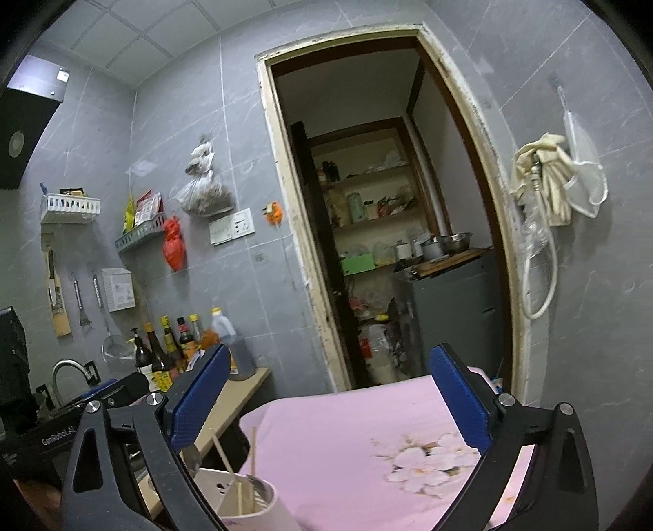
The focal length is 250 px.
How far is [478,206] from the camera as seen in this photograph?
1.141 m

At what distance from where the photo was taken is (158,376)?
669 millimetres

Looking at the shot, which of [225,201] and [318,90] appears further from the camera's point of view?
[318,90]

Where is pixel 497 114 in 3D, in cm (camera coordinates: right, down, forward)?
(61.7, -58.8, 61.3)

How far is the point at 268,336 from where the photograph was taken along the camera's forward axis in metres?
0.826

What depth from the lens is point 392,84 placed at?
152.3cm

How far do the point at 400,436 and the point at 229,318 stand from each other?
2.253ft

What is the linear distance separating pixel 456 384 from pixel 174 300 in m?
1.027

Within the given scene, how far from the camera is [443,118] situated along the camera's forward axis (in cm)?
115.5

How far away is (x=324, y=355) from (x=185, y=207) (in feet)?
2.248

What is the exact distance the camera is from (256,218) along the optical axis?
0.789 m

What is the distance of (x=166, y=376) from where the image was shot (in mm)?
674

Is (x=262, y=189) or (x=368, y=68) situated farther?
(x=368, y=68)

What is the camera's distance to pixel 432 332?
43.45 inches

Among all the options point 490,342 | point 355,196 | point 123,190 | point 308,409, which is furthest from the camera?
point 355,196

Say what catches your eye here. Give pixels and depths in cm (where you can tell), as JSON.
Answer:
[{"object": "cloth", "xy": [346, 441], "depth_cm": 38.5}, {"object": "holder", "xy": [249, 502]}]

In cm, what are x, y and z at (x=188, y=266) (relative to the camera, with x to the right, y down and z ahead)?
(-52.5, -3.2, 84.2)

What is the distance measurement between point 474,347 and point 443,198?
3.645 feet
